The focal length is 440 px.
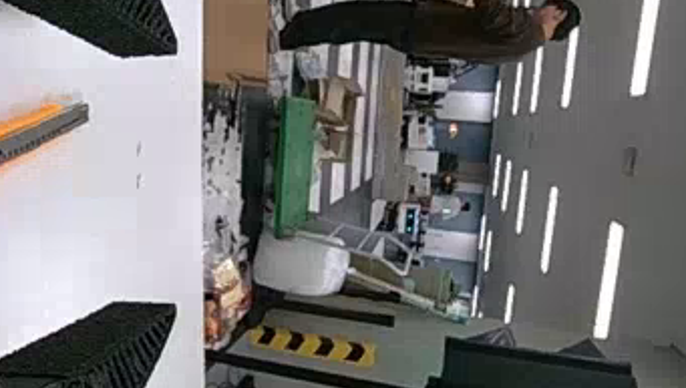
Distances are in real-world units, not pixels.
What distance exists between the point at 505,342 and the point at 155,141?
6.136ft

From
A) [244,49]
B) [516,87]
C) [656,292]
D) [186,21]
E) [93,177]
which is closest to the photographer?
[93,177]

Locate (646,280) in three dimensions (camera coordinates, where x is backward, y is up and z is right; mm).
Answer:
(-3397, -669, 2351)

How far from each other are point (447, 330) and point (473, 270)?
8.061 m

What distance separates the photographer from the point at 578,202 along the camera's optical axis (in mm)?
5203

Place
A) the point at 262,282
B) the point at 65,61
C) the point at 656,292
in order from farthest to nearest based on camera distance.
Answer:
the point at 656,292
the point at 262,282
the point at 65,61

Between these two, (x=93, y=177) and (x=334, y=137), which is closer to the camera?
(x=93, y=177)

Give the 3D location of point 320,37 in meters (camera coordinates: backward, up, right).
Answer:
(-2.622, 0.958, -0.135)

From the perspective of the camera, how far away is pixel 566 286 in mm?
5348

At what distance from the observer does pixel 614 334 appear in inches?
152.28

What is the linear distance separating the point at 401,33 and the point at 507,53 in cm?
58.5

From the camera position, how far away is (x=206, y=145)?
204.3 cm

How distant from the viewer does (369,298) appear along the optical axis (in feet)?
9.780

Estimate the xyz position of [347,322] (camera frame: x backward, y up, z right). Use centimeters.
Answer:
(-277.0, -80.8, 2.5)

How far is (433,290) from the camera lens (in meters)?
3.201

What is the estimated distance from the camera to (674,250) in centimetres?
305.5

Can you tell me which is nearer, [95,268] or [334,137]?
[95,268]

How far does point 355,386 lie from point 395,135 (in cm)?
627.9

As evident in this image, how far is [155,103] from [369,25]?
2.123 meters

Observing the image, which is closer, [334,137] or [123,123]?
[123,123]

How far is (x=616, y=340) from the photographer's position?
3.046m

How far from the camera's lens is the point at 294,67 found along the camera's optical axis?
310.4cm

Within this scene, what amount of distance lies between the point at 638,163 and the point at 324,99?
107.68 inches
